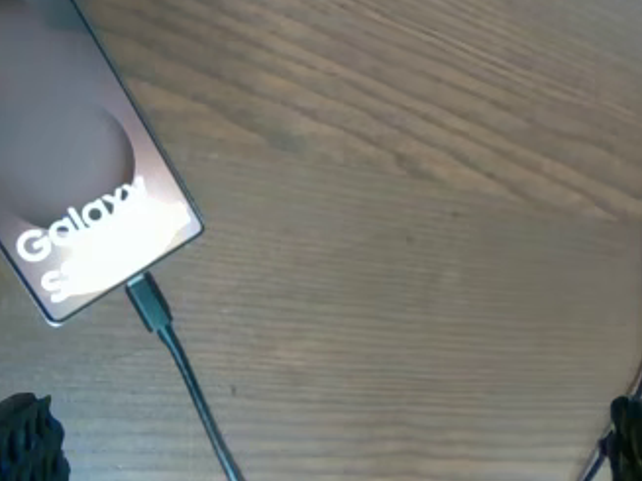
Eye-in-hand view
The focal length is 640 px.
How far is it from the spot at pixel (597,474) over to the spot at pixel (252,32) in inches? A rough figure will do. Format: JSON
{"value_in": 15}
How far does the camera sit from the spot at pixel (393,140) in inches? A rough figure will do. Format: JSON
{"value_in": 14}
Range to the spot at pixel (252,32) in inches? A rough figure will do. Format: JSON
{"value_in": 13}
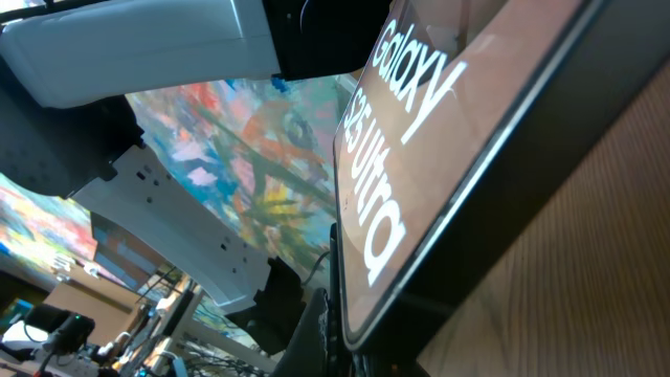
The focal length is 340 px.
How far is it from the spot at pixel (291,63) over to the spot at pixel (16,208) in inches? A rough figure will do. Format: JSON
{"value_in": 130}
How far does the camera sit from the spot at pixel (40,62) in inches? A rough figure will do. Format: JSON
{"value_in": 8}
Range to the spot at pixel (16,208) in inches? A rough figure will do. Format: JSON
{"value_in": 99}
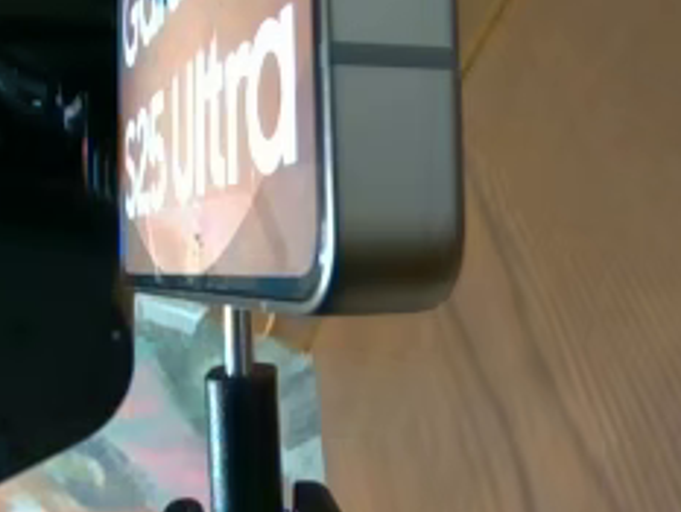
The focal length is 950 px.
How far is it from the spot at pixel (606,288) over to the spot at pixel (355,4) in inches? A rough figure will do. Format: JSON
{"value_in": 18}
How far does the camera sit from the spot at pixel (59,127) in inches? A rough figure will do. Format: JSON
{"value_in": 8}
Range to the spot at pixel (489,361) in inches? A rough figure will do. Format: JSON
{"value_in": 23}
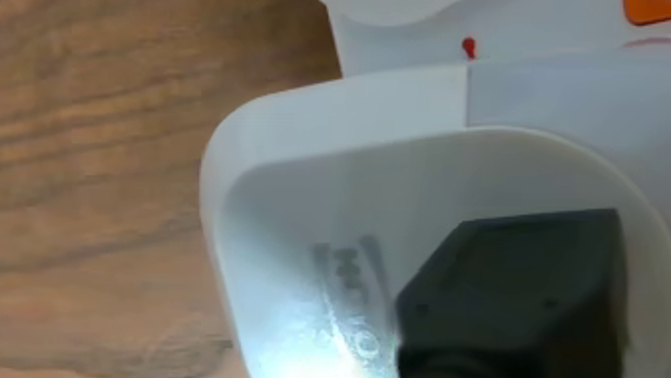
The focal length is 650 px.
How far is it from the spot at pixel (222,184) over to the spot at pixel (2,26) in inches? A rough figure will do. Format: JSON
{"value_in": 4}
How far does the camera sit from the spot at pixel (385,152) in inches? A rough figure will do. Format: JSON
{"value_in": 3}
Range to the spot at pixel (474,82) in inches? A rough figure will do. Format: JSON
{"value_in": 3}
